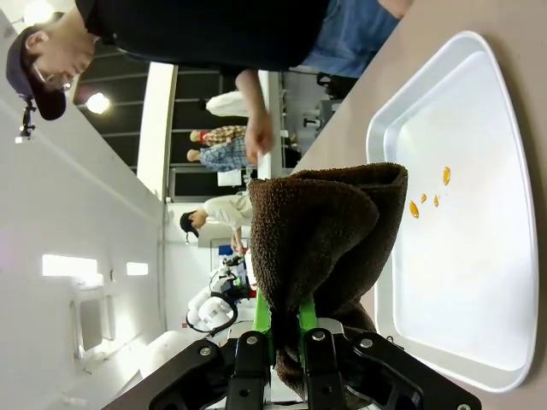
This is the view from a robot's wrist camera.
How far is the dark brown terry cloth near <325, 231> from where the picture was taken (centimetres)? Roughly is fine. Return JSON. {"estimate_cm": 11}
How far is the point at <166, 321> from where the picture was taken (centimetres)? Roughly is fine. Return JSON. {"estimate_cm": 563}
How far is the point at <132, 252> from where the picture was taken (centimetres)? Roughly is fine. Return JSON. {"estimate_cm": 432}
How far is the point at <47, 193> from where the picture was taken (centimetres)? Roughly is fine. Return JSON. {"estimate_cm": 216}
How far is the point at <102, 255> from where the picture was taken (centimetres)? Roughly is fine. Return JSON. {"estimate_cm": 327}
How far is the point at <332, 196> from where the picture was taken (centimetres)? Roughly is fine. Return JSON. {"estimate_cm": 11}
